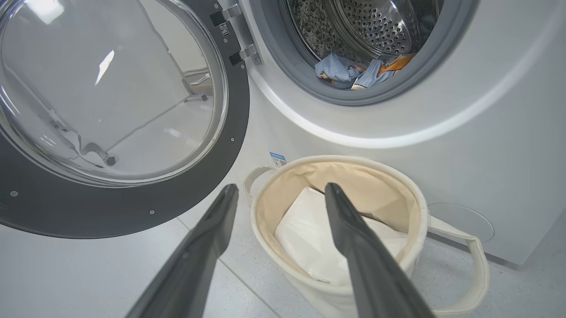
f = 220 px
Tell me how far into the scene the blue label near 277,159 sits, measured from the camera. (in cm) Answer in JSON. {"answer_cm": 69.3}
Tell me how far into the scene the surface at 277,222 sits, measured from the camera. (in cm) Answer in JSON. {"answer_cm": 48.6}
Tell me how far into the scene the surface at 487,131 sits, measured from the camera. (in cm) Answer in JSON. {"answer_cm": 25.9}
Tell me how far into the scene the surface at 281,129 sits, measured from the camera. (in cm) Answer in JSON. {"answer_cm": 56.1}
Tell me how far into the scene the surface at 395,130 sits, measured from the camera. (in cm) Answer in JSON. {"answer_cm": 36.6}
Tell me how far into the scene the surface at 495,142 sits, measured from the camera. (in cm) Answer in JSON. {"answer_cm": 26.1}
